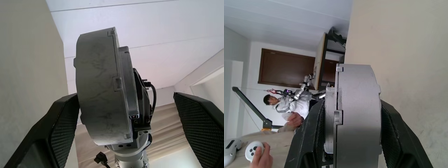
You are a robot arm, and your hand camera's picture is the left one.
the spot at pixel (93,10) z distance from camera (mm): 502
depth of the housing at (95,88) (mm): 86
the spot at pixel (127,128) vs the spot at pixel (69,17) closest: spot at pixel (127,128)
